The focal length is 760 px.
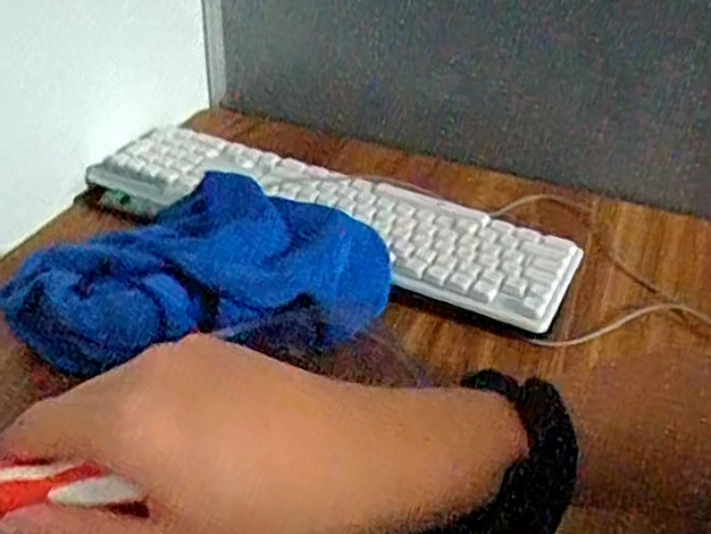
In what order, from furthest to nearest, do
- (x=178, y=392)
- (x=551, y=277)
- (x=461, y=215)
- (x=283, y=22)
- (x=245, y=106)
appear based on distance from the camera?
(x=245, y=106) → (x=283, y=22) → (x=461, y=215) → (x=551, y=277) → (x=178, y=392)

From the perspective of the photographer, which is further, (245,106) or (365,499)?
(245,106)

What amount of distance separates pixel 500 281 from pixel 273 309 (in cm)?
17.8

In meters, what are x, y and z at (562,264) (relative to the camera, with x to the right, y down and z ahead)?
(0.166, -0.002, 0.606)

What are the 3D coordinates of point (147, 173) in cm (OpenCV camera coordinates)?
(-19.5, -8.8, 70.9)

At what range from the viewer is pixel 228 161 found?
2.428 feet

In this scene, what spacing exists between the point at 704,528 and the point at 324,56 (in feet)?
1.807

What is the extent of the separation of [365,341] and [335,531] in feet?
0.954

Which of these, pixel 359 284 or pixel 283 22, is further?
pixel 283 22

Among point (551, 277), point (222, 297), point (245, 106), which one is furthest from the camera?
point (245, 106)

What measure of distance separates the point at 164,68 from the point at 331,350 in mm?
514

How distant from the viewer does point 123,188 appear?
2.262 feet

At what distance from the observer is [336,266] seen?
56.7 cm

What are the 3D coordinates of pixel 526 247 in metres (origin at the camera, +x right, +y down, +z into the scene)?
(0.141, -0.016, 0.627)

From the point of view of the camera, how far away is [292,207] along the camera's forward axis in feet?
1.989

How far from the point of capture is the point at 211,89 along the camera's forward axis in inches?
35.17

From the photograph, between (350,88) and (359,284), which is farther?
(350,88)

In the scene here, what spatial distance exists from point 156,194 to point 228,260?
0.559 feet

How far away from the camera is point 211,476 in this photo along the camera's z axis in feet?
0.804

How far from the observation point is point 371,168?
868 mm

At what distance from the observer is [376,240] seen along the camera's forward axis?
60.9 cm

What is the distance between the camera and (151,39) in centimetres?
88.0

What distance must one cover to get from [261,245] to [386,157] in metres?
0.319
